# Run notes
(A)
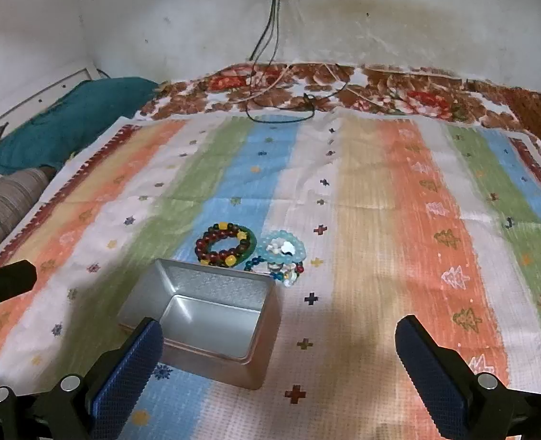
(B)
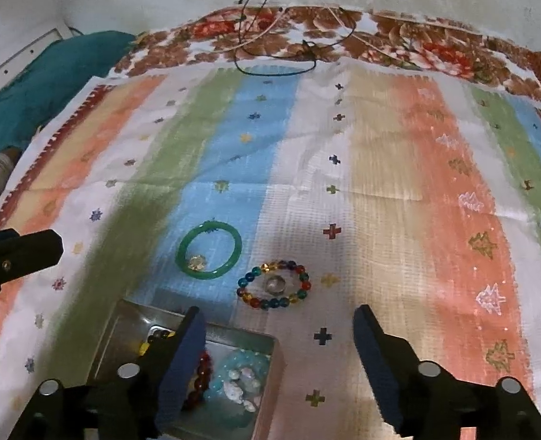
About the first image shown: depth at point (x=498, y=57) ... 70.6 cm.
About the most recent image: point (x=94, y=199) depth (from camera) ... 39.6 cm.
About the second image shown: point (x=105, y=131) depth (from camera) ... 53.0 cm.
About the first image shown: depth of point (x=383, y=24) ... 78.8 cm.
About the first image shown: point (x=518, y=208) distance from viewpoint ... 40.3 cm.
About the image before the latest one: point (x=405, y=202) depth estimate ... 43.3 cm.
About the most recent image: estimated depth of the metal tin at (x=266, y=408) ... 18.0 cm.
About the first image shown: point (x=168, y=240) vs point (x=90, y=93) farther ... Point (x=90, y=93).
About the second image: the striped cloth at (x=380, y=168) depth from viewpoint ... 36.6 cm.
